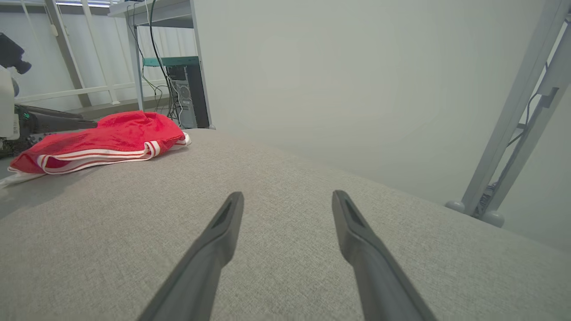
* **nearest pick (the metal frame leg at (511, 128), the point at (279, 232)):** point at (279, 232)
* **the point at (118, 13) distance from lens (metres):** 1.152
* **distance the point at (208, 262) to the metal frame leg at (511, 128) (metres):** 0.572
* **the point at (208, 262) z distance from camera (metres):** 0.072
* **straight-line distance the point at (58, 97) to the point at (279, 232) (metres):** 2.515
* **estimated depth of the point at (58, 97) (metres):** 1.730
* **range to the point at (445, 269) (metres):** 0.182
